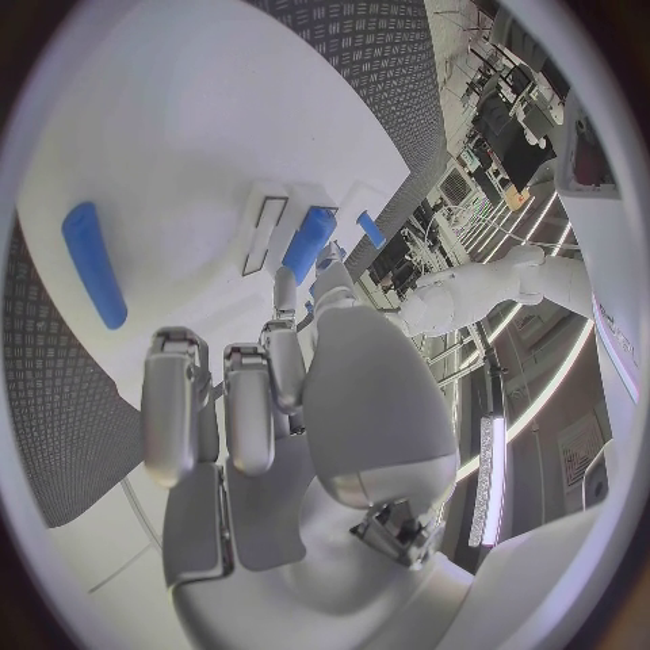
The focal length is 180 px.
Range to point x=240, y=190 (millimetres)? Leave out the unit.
84
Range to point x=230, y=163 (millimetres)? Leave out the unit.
68
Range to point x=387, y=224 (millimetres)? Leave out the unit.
399
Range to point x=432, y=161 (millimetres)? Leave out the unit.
281
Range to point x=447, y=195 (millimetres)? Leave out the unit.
1794
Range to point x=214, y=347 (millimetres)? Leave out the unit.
191
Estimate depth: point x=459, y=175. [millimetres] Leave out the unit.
1604
